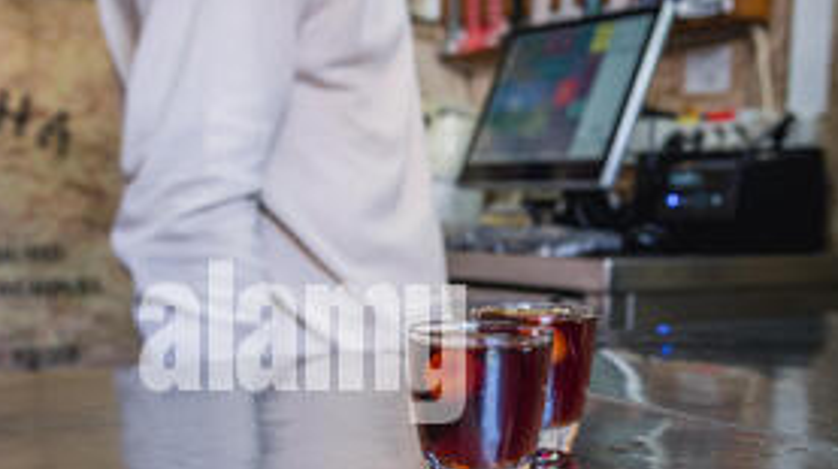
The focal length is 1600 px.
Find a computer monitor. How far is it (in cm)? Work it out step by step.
Location: (567, 101)
Opposite edges: (482, 186), (664, 4)
Apparent size = √((664 - 482)² + (186 - 4)²) = 257 px
Real size ≈ 37.0 cm
Distance from the camera = focal length × real size / apparent size = 1600 × 37.0 / 257 = 230.4 cm
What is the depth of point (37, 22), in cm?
242.4
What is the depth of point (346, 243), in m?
1.51
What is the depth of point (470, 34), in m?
2.77
